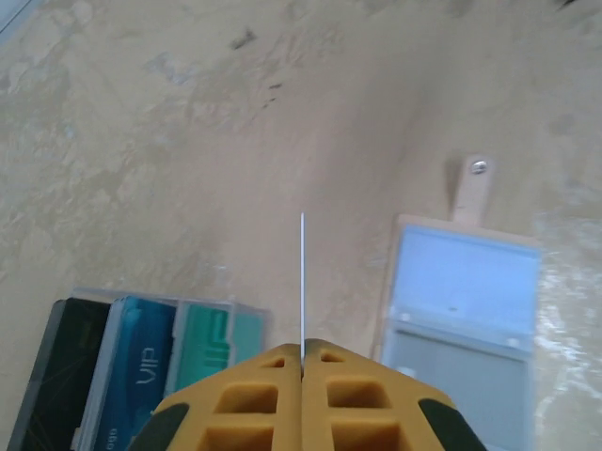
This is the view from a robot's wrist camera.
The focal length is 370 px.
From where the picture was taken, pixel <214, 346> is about 23.4 centimetres away.
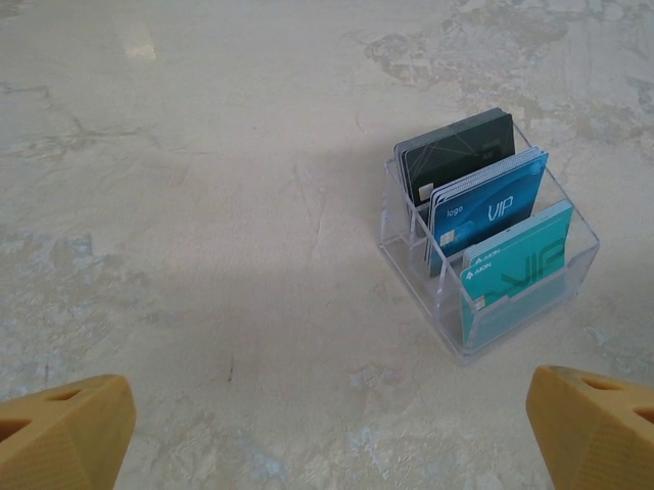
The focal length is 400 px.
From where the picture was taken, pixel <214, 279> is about 25.7 centimetres away.
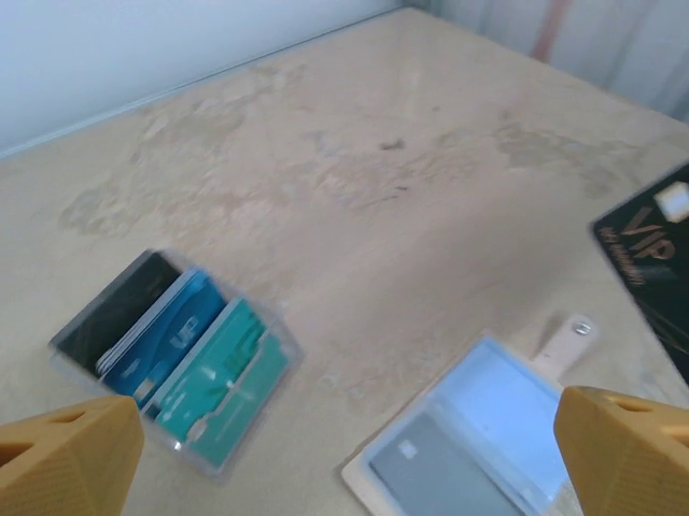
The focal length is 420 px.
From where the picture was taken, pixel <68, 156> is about 48.0 centimetres away.
